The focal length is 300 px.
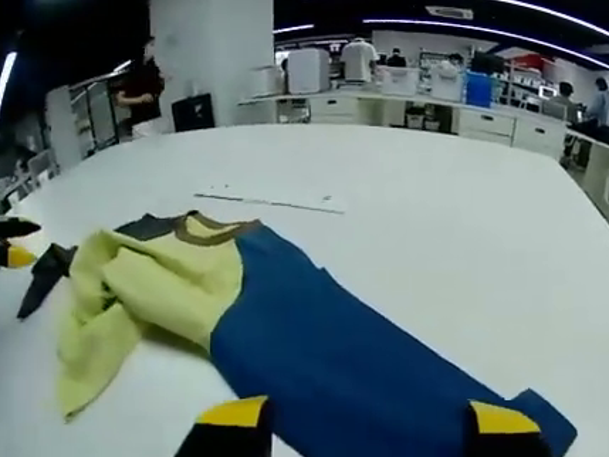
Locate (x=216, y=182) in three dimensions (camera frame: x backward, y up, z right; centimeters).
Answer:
(-57.8, 9.4, -17.7)

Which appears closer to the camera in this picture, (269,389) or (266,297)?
(269,389)

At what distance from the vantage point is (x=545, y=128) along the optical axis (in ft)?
5.00

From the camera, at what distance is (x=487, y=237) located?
32.1 cm

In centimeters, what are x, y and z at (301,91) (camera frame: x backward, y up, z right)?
(-233.6, 115.0, -6.5)

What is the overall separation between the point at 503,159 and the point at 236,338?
0.71 metres

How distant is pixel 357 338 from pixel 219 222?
0.28m

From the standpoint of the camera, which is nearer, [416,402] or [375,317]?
[416,402]

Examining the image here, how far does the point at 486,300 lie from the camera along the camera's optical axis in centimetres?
23.3

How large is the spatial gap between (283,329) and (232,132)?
3.152ft

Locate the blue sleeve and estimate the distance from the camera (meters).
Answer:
[361,383], 0.179 meters

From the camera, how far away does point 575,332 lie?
17.4 centimetres

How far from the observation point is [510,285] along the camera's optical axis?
24.4cm

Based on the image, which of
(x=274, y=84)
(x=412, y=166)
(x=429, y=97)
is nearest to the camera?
(x=412, y=166)

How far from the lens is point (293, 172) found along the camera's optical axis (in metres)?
0.57

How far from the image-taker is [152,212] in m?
0.50

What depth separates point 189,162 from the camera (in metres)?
0.76

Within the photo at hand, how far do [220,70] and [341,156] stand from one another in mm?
2489
